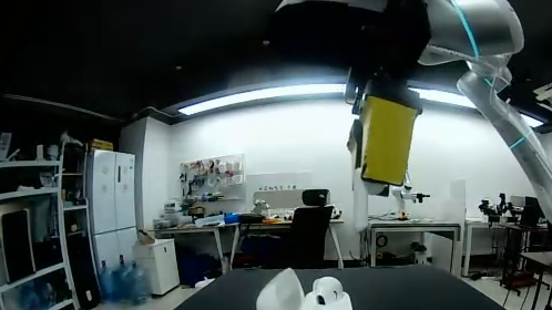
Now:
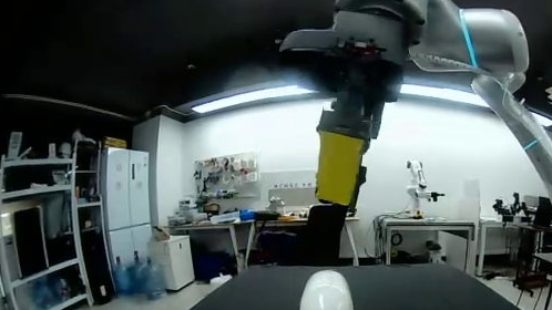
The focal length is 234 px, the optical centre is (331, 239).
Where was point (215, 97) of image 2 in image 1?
[202, 99]
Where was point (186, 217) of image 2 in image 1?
[171, 220]
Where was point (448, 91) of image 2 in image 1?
[434, 92]
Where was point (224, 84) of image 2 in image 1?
[212, 86]
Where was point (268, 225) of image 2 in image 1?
[253, 228]
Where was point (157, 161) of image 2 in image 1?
[144, 163]
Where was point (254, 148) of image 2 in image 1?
[239, 151]
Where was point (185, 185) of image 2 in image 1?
[171, 188]
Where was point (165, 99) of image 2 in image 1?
[152, 100]
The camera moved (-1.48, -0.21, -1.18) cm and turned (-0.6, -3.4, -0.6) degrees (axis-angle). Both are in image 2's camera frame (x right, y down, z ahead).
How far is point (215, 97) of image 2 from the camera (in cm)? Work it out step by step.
Same point in image 1: (202, 99)
Lens distortion: too large to triangulate
Depth by eye ≈ 258.4 cm
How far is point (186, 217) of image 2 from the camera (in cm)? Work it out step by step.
Same point in image 1: (171, 220)
Lens distortion: too large to triangulate
Depth by eye ≈ 281.9 cm
